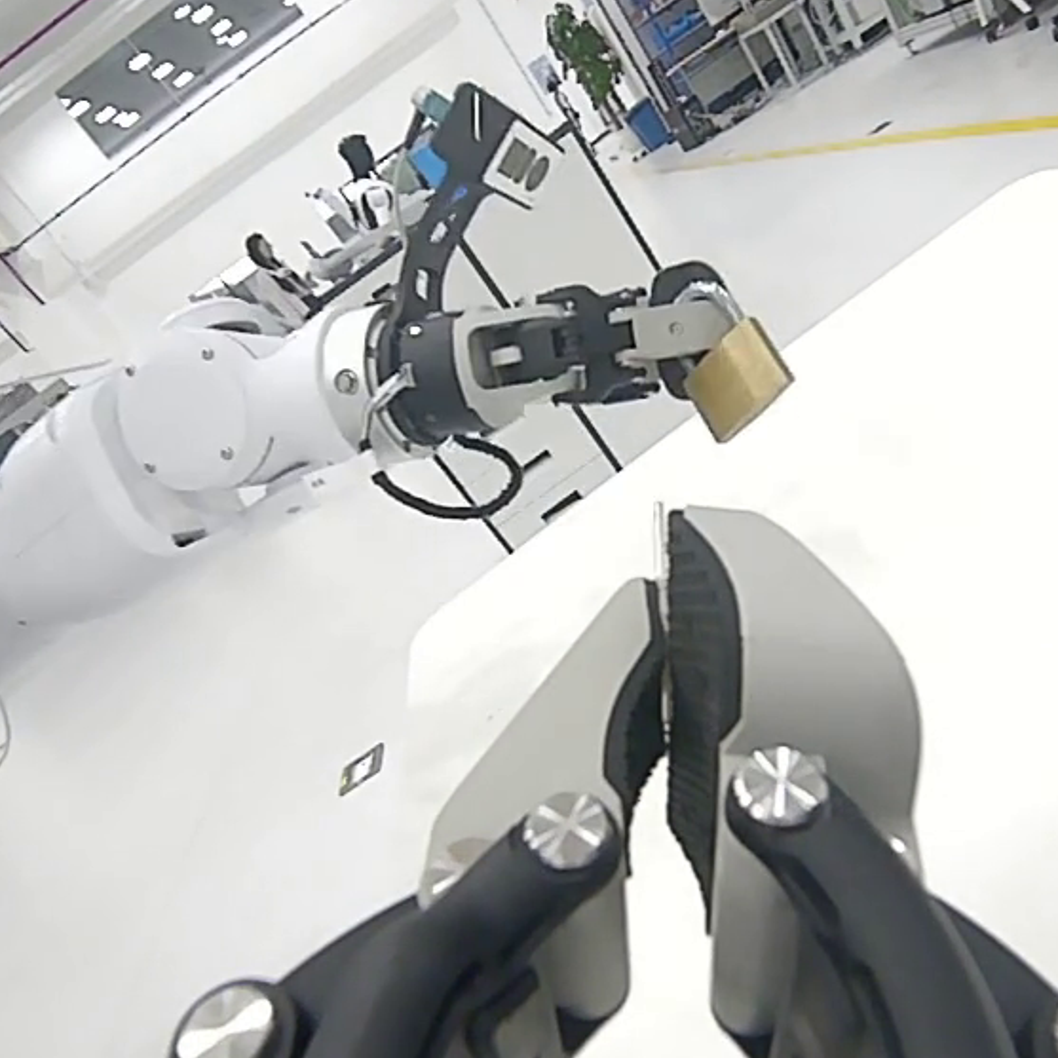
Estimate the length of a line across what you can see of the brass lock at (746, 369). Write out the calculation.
Actual size ~ 4.1 cm
Edges: (698, 411), (775, 346)
Apparent size = sqrt((775 - 698)**2 + (411 - 346)**2) = 101 px
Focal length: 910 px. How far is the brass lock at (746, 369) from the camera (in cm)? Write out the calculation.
Depth = focal length * actual size / apparent size = 910 * 4.1 / 101 = 36.9 cm
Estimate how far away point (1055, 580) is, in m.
0.339
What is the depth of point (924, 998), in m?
0.068
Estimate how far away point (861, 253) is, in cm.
298.6
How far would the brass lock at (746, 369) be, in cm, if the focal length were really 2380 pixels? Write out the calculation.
Depth = focal length * actual size / apparent size = 2380 * 4.1 / 101 = 96.6 cm
